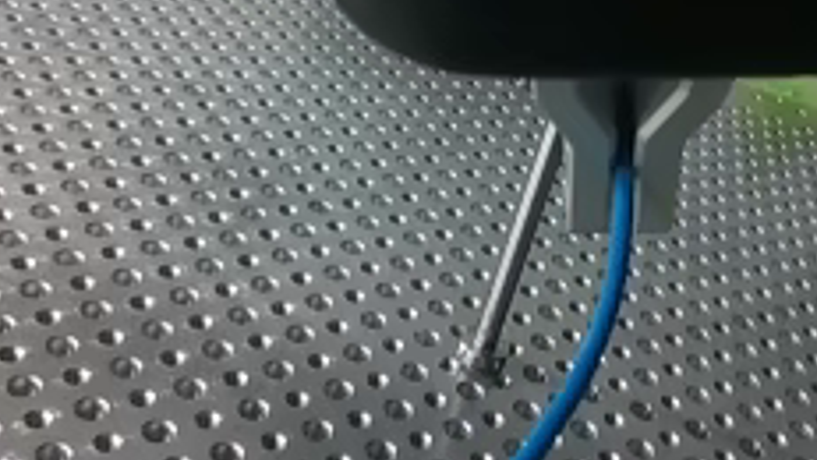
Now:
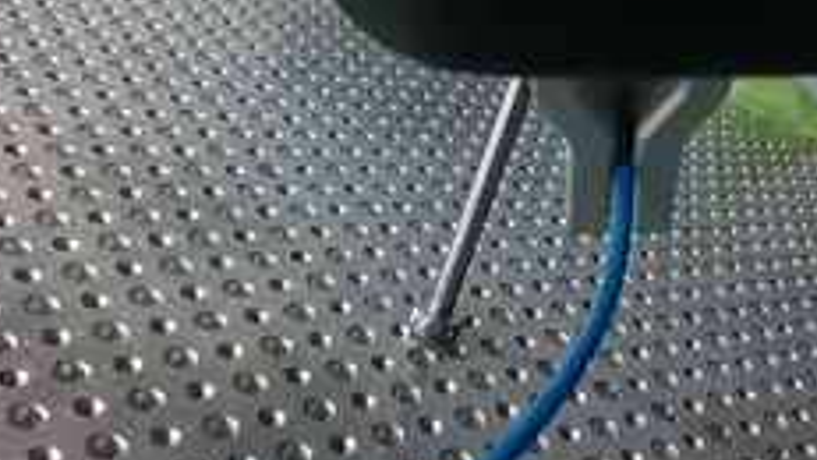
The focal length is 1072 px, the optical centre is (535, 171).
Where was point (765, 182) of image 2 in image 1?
[790, 174]
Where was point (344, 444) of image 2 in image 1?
out of view
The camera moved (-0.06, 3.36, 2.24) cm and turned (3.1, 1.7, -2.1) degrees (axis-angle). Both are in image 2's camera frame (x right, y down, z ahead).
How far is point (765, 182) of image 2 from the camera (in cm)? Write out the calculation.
Match in image 1: (790, 174)
Lens distortion: small
With the camera's turn undone = (790, 174) rotated by (-3.1, -1.7, 2.1) degrees = (756, 241)
Parallax in y = 241 − 182 = 59 px
Pixels from centre = 241 − 171 = 70 px
Depth = (focal length × move down − pixels from centre × move ahead) ÷ parallax = (1072 × 3.36 − 70 × 2.24) ÷ 59 = (3601.92 − 156.8) ÷ 59 = 3445.12 ÷ 59 = 58.4 cm
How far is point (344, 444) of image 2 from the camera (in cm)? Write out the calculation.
Match in image 1: out of view, so can't triangulate
Depth by eye ≈ 28.8 cm
